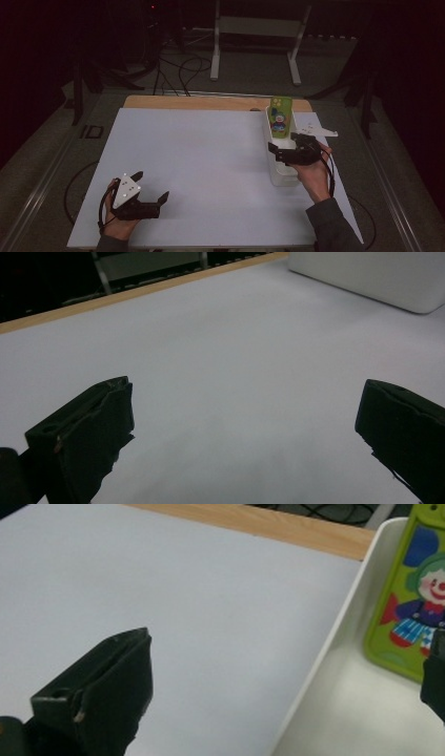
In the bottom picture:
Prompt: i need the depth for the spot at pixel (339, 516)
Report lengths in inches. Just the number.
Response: 60.2

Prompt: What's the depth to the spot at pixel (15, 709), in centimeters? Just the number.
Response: 29.2

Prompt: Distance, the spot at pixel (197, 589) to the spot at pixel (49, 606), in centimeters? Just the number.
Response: 16.9

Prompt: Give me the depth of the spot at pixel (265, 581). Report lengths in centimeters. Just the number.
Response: 34.8

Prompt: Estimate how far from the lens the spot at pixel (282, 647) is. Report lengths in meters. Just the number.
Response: 0.285

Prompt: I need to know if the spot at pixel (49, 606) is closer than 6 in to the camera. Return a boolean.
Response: False

